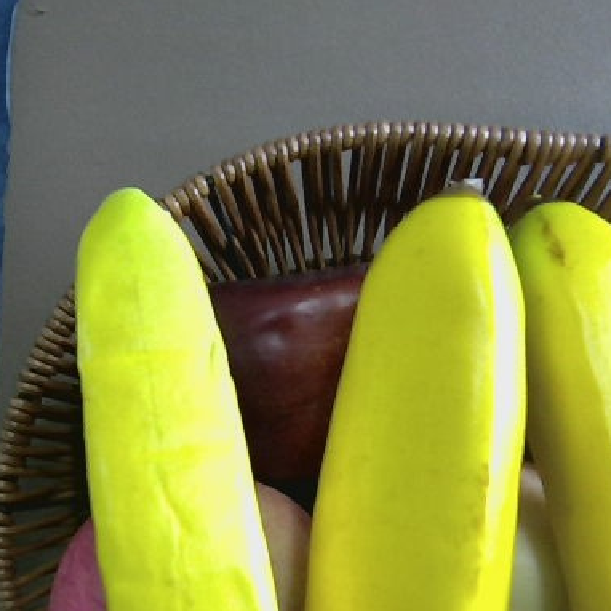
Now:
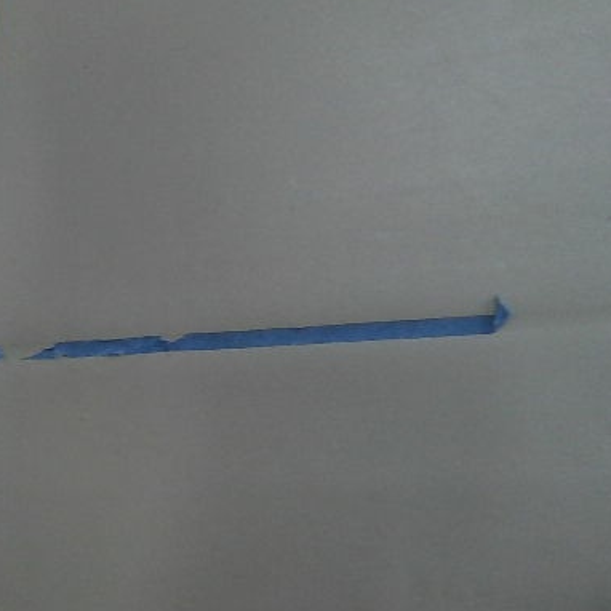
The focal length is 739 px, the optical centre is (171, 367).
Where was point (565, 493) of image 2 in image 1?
out of view
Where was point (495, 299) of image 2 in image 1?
out of view
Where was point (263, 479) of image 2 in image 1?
out of view
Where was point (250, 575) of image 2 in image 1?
out of view
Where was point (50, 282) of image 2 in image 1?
out of view
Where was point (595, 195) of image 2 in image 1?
out of view
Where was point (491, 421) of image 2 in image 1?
out of view
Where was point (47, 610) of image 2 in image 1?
out of view
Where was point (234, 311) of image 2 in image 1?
out of view
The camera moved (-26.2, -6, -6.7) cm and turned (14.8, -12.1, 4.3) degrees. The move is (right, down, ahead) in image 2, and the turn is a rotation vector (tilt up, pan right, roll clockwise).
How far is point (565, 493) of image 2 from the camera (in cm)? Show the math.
Same point in image 1: out of view, so can't triangulate
Depth: about 35.6 cm
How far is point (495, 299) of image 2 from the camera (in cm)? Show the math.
Same point in image 1: out of view, so can't triangulate
Depth: about 38.3 cm
